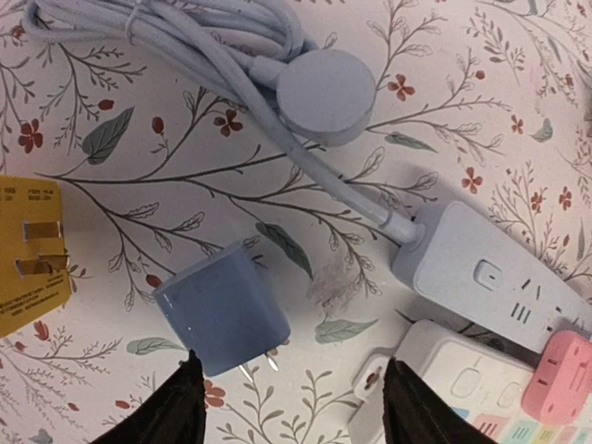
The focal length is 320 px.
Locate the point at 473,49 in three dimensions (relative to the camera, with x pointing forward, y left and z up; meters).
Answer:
(0.149, -0.107, 0.100)

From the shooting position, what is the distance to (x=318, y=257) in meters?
0.143

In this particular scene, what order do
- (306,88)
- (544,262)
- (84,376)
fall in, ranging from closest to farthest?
(306,88), (84,376), (544,262)

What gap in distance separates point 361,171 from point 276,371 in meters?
0.105

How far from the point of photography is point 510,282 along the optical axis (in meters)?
0.127

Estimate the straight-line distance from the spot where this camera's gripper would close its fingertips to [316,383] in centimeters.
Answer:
6.3

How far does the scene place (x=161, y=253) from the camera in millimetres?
134

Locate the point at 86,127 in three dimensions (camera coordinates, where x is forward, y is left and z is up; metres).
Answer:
(0.127, 0.101, 0.044)

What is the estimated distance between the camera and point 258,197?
138mm

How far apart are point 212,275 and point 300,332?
0.057 meters

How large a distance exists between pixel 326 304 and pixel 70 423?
6.85 inches

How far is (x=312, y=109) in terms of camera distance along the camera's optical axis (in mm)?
105

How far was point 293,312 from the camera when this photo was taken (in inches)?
5.62

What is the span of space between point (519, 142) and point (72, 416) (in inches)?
12.49

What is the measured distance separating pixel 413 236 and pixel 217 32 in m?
0.132

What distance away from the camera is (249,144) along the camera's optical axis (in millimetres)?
137

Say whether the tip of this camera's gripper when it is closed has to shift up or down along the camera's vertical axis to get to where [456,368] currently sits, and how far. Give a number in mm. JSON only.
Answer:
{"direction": "down", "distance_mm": 19}

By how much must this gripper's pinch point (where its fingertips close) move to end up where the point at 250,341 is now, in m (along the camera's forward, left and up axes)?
(0.020, 0.017, 0.004)

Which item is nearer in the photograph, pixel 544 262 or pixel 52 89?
pixel 52 89

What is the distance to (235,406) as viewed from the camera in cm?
14.2

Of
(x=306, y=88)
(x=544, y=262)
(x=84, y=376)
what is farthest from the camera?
(x=544, y=262)

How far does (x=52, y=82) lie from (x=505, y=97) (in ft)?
0.847

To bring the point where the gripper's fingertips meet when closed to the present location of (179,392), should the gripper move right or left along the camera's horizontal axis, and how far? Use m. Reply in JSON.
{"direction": "left", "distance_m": 0.031}

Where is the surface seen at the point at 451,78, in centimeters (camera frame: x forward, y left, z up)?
(14.7, -8.7, 7.7)

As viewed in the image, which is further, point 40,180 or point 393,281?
point 393,281

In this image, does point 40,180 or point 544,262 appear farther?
point 544,262

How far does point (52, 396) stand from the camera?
12.9 cm
